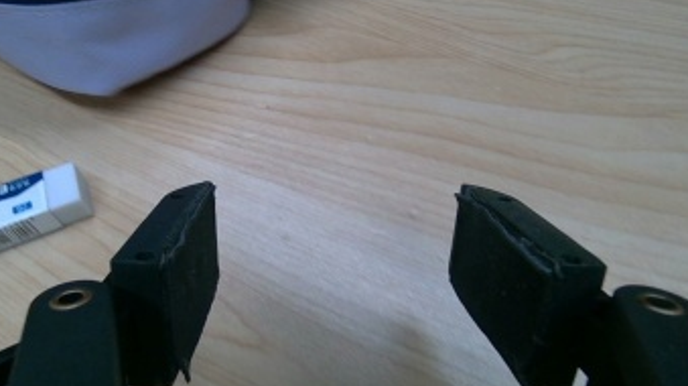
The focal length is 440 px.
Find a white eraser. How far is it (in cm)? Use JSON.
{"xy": [17, 210], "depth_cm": 13.5}
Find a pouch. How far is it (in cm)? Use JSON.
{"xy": [92, 21], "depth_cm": 14.7}
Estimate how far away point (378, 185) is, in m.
0.15
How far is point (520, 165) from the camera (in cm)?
14.9
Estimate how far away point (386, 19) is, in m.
0.20
